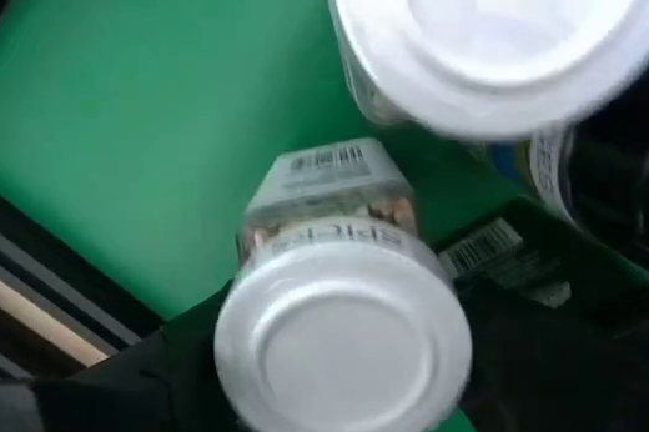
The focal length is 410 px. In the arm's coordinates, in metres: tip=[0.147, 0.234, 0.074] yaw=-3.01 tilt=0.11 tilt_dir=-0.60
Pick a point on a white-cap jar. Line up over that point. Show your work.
White-cap jar: at (343, 331)
Going straight down, the gripper lands at: (359, 299)
Error right in the picture ~ -0.004 m
Error up in the picture ~ 0.012 m, ignoring height (the point only appears below the landing spot because of the viewpoint)
Picture right, in the arm's axes = (cos(yaw), sin(yaw)) = (cos(-3.01), sin(-3.01)) = (-0.991, -0.131)
Picture up, in the arm's axes = (-sin(yaw), cos(yaw)) = (0.131, -0.991)
Move = error right * picture right + error up * picture up = -0.004 * (-0.991, -0.131) + 0.012 * (0.131, -0.991) = (0.006, -0.011) m
Target = tip + move = (0.147, 0.234) + (0.006, -0.011) = (0.153, 0.223) m
Length of the move = sqrt(0.006**2 + (-0.011)**2) = 0.013 m
Lined up to begin with (within 0.02 m)? 0.013 < 0.02, so yes
